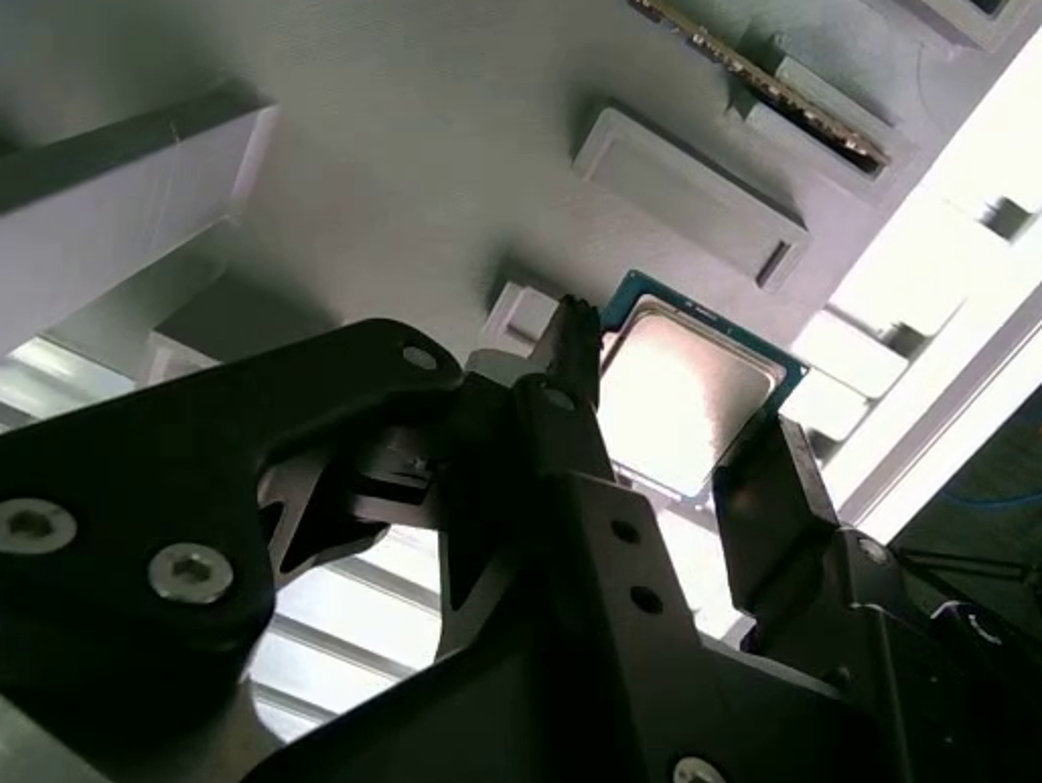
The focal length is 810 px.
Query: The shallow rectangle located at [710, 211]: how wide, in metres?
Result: 0.018 metres
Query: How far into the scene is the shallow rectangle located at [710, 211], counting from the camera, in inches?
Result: 7.6 inches
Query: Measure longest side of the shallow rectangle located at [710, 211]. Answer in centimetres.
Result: 5.8 centimetres
